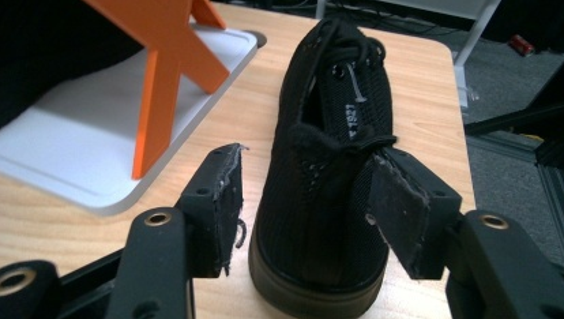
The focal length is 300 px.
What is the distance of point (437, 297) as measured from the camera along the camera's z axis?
0.605ft

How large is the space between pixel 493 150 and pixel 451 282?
1293 millimetres

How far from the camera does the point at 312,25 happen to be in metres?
0.40

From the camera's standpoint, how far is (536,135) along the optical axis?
1128 mm

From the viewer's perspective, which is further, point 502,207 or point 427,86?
point 502,207

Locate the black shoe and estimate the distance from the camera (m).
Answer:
(329, 164), 0.134 m

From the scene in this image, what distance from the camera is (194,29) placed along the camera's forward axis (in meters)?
0.36

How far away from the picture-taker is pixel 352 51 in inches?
7.59

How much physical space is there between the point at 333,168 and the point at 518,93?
1654 millimetres

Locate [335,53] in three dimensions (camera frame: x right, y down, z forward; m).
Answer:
(0.035, -0.068, 0.190)

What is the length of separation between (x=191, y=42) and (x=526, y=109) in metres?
1.23

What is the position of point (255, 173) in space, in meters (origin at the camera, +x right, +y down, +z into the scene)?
(-0.021, 0.011, 0.238)

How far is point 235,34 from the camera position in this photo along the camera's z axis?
353mm

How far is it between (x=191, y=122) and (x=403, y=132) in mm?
194

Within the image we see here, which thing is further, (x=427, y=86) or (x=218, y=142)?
(x=427, y=86)

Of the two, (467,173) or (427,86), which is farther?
(427,86)

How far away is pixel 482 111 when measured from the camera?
1.26 metres

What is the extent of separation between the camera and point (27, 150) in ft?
0.77
